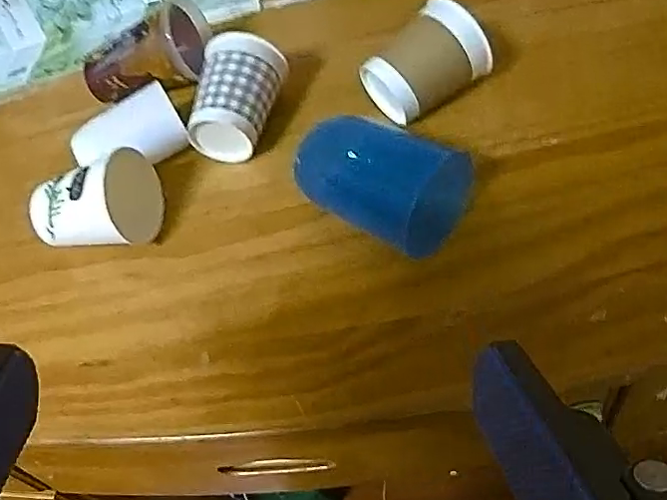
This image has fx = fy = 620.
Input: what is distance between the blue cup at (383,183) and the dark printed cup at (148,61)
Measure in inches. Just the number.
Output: 11.0
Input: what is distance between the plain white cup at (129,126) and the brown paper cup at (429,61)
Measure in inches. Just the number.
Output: 9.4
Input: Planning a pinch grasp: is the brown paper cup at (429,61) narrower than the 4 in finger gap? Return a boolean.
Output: true
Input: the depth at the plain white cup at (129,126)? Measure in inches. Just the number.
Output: 19.3
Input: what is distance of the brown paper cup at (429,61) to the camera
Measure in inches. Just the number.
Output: 16.7
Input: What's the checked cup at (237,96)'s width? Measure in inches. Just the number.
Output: 2.4
